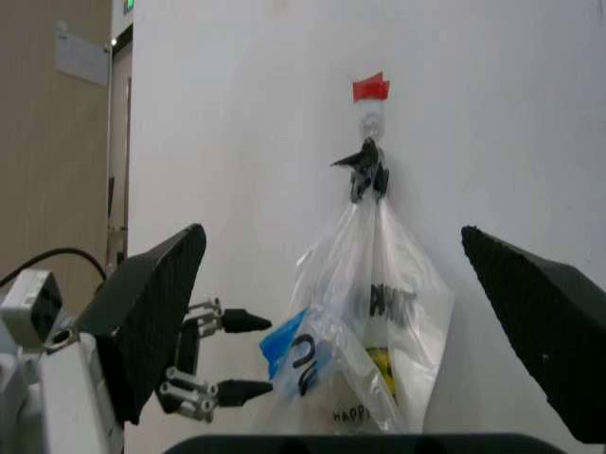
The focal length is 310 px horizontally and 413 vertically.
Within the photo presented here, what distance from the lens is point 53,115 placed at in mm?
1856

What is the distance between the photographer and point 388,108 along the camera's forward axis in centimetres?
46.0

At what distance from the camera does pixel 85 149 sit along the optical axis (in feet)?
6.540

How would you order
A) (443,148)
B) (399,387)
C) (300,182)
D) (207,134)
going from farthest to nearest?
(207,134) → (300,182) → (443,148) → (399,387)

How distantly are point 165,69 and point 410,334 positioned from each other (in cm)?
82.0

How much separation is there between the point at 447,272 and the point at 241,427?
0.449 meters

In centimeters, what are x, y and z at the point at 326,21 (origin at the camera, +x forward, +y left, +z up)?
(53.4, -4.8, 27.2)

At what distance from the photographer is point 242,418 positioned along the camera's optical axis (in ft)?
1.998

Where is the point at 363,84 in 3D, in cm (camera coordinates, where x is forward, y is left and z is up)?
(48.6, -10.2, 17.2)

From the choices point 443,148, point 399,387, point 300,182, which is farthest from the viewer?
point 300,182

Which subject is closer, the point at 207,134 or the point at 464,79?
the point at 464,79

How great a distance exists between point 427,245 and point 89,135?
7.448 feet

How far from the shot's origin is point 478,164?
38.5 cm

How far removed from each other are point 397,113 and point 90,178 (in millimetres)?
2185

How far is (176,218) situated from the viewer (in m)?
0.775

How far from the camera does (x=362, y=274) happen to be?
453 mm

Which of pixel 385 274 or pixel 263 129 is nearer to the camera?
pixel 385 274

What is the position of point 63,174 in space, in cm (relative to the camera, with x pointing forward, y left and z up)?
(190.6, 146.8, 25.7)

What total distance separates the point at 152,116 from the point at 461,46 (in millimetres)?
787

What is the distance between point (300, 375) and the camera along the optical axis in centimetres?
35.2

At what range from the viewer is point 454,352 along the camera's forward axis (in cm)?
39.2

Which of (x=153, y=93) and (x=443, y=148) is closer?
(x=443, y=148)

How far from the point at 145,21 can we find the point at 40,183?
4.647ft
